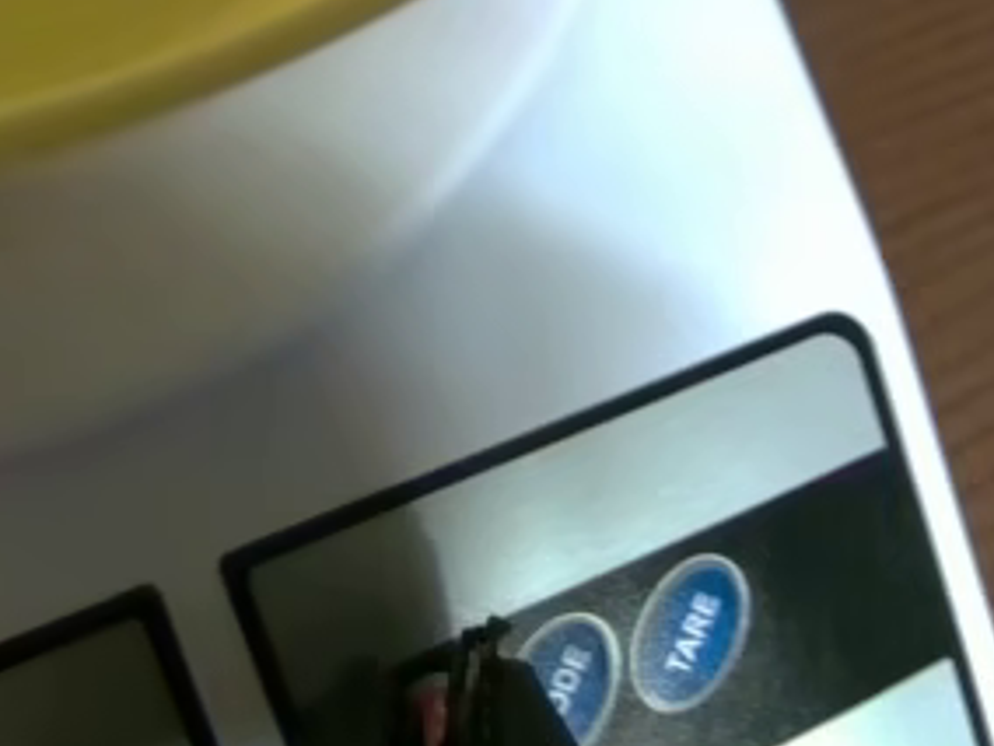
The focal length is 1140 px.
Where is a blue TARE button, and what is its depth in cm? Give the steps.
Position in the image: (694, 621)
Edges: (652, 709), (727, 558)
Span in the image = sqrt((727 - 652)**2 + (709 - 558)**2) = 169 px
Actual span ~ 1.6 cm
Depth = focal length * actual span / span in the image = 1140 * 1.6 / 169 = 10.8 cm
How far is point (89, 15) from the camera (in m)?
0.085
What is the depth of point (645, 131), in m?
0.111
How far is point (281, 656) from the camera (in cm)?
10.0
